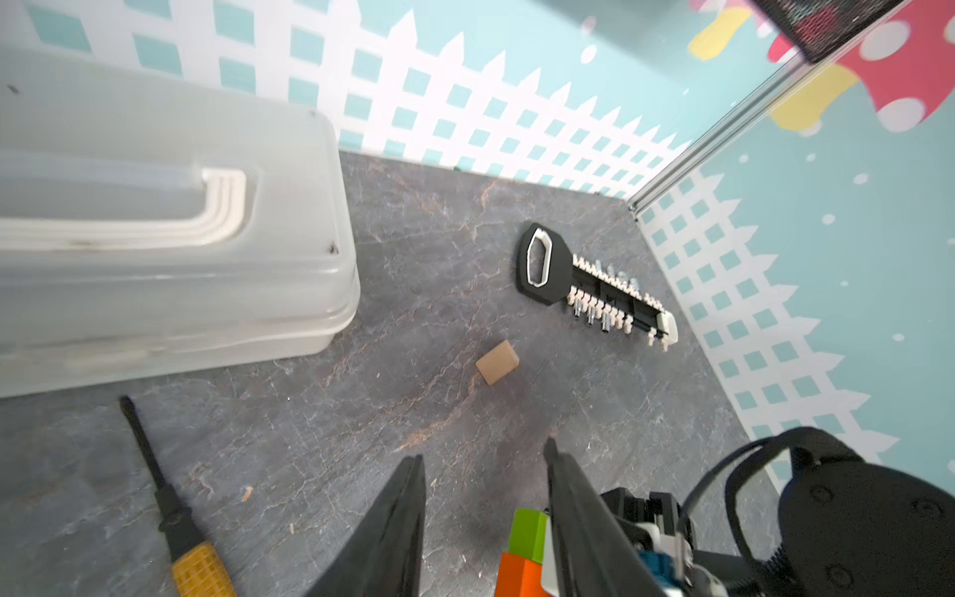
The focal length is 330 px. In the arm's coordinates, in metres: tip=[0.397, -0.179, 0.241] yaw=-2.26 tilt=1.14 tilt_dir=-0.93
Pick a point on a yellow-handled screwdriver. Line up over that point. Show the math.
Yellow-handled screwdriver: at (200, 577)
Going straight down, the gripper lands at: (344, 518)
Gap right in the picture ≈ -0.079 m
Gap up in the picture ≈ -0.030 m
Picture right, in the arm's axes = (cos(yaw), sin(yaw)) = (cos(-2.26), sin(-2.26)) = (-0.636, -0.772)
Picture up, in the arm's axes = (-sin(yaw), cos(yaw)) = (0.772, -0.636)
Move = gap right · picture right + gap up · picture up = -0.079 · (-0.636, -0.772) + (-0.030) · (0.772, -0.636) = (0.027, 0.080) m
Goal = tip + move = (0.397, -0.179) + (0.027, 0.080) = (0.424, -0.099) m
Distance to move = √(0.027² + 0.080²) = 0.084 m
Lined up before moving (within 0.02 m)? 0.084 ≥ 0.02, so no
